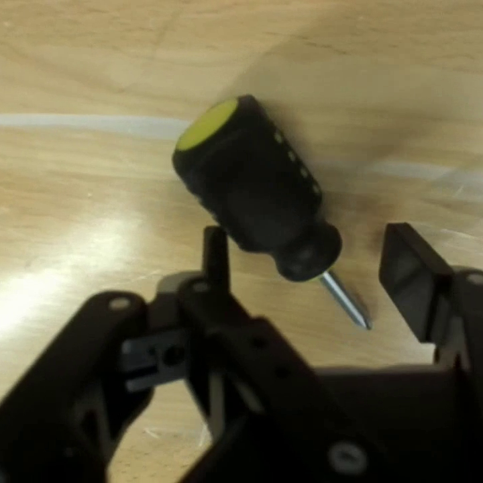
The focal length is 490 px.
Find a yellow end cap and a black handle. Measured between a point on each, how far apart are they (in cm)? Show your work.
Yellow end cap: pixel (206, 125), depth ≈ 15.5 cm
Black handle: pixel (272, 198), depth ≈ 15.4 cm
Gap in the image plane ≈ 3.1 cm
Depth gap = 15.5 − 15.4 = 0.1 cm
Distance = √(gap in the image plane² + depth gap²) = √(3.1² + 0.1²) = 3.1 cm
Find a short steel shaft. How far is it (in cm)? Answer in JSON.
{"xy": [346, 300], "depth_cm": 18.6}
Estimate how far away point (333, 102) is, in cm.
16.2
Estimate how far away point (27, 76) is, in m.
0.17
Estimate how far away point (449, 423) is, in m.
0.09
